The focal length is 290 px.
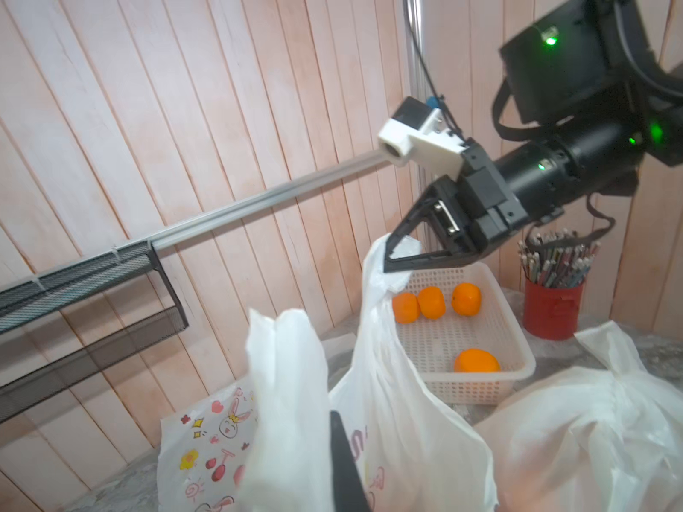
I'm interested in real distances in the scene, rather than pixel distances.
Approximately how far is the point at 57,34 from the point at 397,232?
55.9 centimetres

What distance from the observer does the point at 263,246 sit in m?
0.655

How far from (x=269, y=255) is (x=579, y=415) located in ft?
1.882

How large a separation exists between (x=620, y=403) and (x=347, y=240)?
1.917 feet

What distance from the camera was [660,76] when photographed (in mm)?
188

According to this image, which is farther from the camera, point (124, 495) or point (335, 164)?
point (335, 164)

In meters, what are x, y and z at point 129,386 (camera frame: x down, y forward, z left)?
(0.231, 0.518, 0.401)

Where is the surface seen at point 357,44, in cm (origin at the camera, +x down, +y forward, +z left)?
(-46.9, 69.3, -3.6)

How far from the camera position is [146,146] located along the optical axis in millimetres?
485

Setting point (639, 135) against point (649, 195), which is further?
point (649, 195)

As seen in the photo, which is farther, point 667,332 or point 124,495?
point 667,332

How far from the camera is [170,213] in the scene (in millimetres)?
523

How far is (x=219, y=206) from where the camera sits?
0.575 metres

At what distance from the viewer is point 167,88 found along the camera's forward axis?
49.0 cm

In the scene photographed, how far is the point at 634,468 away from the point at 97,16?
0.838m

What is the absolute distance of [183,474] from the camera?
18.48 inches

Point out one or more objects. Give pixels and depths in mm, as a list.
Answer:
- white basket (480, 390): 455 mm

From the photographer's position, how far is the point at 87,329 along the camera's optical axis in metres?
0.461
